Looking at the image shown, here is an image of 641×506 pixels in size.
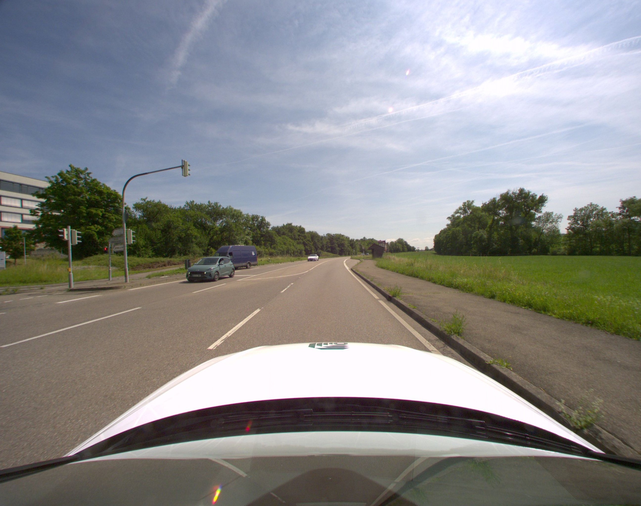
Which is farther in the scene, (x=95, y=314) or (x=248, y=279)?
(x=248, y=279)

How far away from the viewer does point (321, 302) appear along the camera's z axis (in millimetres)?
7456

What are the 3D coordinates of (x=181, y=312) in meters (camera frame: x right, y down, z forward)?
(-3.91, 1.65, 6.55)

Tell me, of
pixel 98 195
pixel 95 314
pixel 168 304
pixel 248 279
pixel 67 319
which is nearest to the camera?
pixel 67 319

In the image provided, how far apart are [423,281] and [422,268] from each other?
3.48 metres

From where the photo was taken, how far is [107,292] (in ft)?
35.7

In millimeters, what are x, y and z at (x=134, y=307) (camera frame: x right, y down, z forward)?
(-5807, 1678, 7315)

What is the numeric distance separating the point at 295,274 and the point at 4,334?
1397 centimetres

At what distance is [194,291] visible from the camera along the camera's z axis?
1032 cm

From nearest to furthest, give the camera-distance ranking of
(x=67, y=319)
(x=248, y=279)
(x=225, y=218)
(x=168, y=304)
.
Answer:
(x=67, y=319) → (x=168, y=304) → (x=248, y=279) → (x=225, y=218)

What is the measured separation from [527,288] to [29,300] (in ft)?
57.0

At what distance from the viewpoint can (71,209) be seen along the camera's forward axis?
1270 inches

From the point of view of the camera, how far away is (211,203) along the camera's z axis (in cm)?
4765

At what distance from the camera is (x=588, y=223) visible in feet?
248

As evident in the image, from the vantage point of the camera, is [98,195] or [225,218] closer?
[98,195]

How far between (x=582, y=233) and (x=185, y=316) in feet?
362

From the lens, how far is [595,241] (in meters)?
76.2

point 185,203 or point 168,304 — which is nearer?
point 168,304

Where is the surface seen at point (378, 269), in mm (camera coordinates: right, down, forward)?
(4056, 1378, 18260)

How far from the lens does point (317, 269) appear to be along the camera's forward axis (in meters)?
23.8

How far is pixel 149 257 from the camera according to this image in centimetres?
3589

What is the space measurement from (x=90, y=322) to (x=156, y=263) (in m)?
30.4

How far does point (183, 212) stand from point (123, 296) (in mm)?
40071
